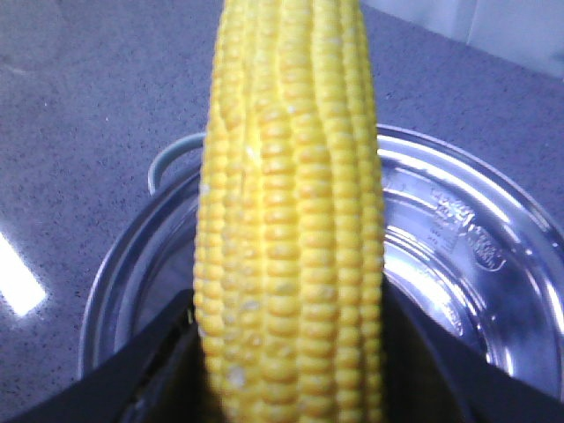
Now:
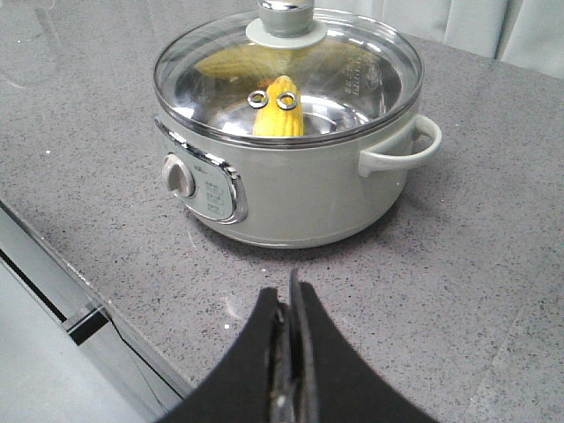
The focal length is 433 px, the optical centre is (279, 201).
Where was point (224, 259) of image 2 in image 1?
out of view
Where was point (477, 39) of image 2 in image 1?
out of view
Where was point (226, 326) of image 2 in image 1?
out of view
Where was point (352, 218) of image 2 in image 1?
out of view
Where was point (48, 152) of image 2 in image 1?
out of view
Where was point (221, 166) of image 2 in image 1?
out of view
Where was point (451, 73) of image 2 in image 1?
out of view
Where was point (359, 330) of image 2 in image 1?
out of view
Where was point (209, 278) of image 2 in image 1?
out of view
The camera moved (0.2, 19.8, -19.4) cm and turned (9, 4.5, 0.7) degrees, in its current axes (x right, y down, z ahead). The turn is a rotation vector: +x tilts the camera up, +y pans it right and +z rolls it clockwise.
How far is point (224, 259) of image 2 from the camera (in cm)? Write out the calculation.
Match in image 1: out of view, so can't triangulate
Depth by eye ≈ 41.1 cm
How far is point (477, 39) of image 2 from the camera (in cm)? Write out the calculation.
Match in image 1: out of view, so can't triangulate
Depth by eye ≈ 67.4 cm
